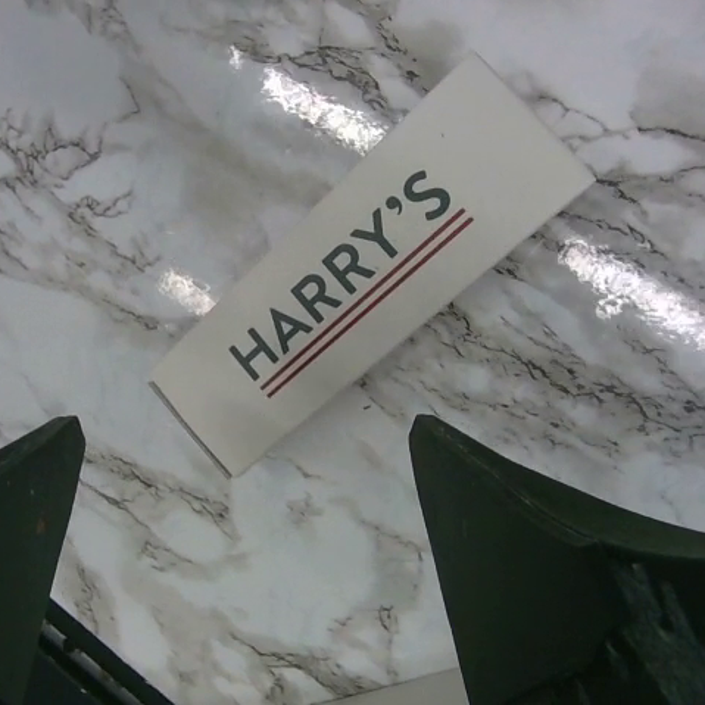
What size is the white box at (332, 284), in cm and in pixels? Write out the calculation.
Actual size ≈ 16.4 cm
Opposite edges: (176, 415), (534, 116)
Size in the image = √((534 − 176)² + (415 − 116)²) = 466 px
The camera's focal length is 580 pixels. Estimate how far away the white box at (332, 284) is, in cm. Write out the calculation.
Distance from the camera = focal length × actual size ÷ size in the image = 580 × 16.4 ÷ 466 = 20.4 cm
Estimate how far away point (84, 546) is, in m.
0.307
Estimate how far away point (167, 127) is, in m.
0.249
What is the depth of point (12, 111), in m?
0.272
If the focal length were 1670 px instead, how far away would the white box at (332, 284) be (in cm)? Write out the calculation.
Distance from the camera = focal length × actual size ÷ size in the image = 1670 × 16.4 ÷ 466 = 58.8 cm
